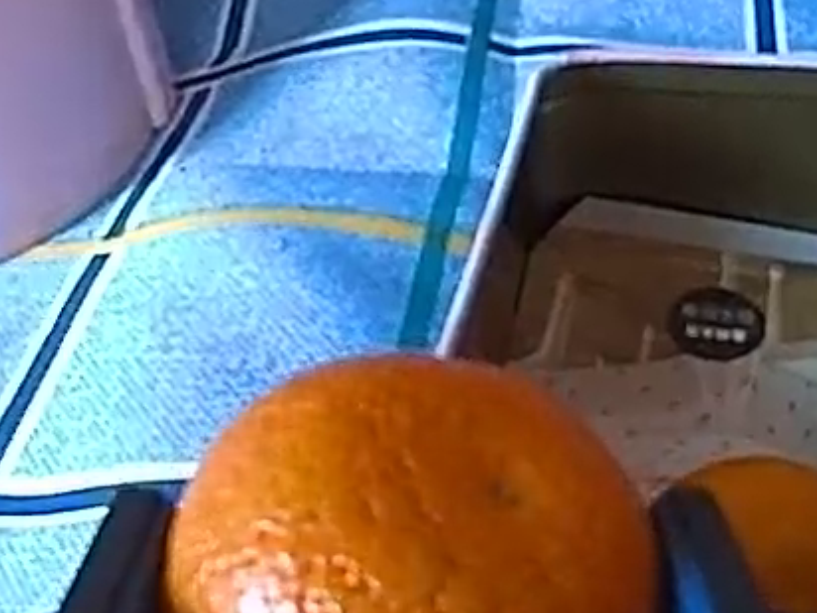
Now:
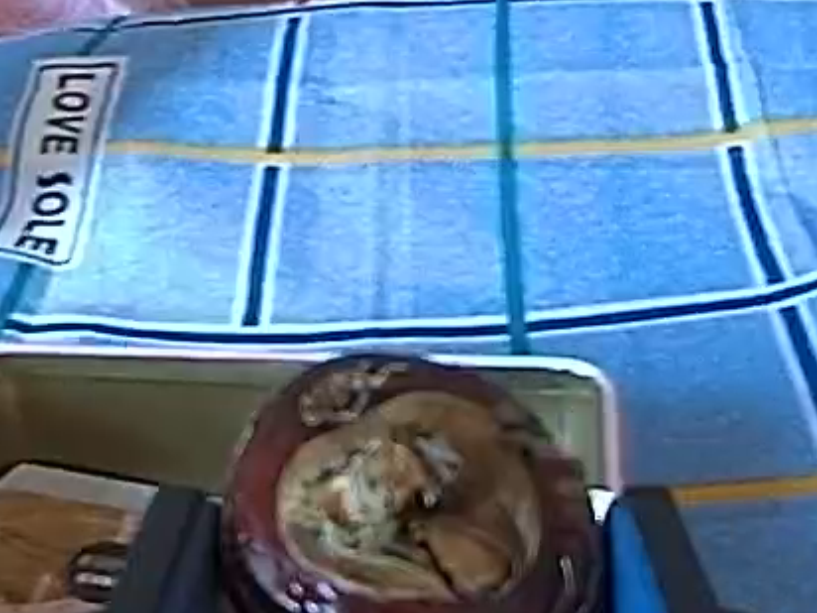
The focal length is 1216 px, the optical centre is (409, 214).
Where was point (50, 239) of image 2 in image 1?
out of view
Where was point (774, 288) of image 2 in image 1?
out of view
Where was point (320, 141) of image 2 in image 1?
out of view
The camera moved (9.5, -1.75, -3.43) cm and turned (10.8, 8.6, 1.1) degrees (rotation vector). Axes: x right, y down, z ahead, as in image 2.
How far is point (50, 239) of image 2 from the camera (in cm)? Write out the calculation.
Match in image 1: out of view, so can't triangulate
Depth ≈ 39.4 cm
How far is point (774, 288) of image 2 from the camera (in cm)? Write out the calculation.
Match in image 1: out of view, so can't triangulate
Depth ≈ 34.9 cm
